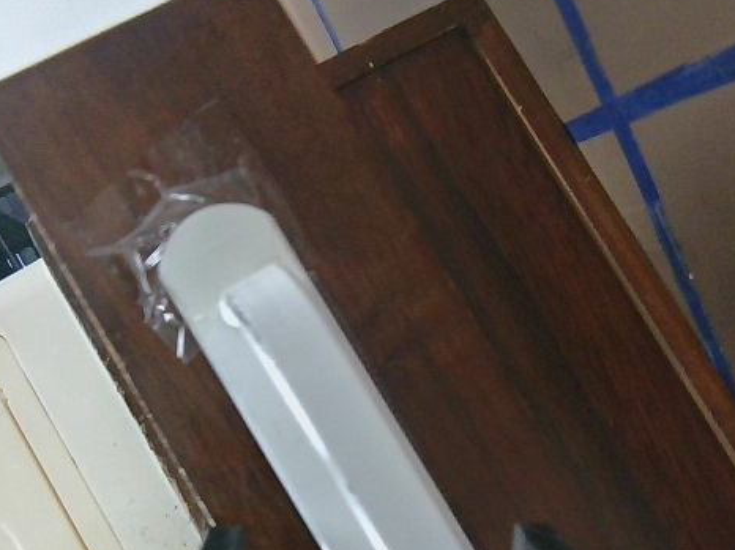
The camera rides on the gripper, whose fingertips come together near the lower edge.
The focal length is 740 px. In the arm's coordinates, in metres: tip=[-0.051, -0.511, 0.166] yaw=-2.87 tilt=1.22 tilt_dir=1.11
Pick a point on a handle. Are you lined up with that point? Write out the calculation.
Handle: pixel (346, 462)
Going straight down, the gripper lands at: (378, 543)
Error right in the picture ~ -0.010 m
Error up in the picture ~ 0.025 m
Picture right, in the arm's axes = (cos(yaw), sin(yaw)) = (cos(-2.87), sin(-2.87)) = (-0.963, -0.268)
Picture up, in the arm's axes = (-sin(yaw), cos(yaw)) = (0.268, -0.963)
Move = error right * picture right + error up * picture up = -0.010 * (-0.963, -0.268) + 0.025 * (0.268, -0.963) = (0.016, -0.021) m
New position = tip + move = (-0.051, -0.511) + (0.016, -0.021) = (-0.035, -0.532) m
Length of the move = sqrt(0.016**2 + (-0.021)**2) = 0.026 m
Lined up (within 0.02 m)? 0.026 >= 0.02, so no
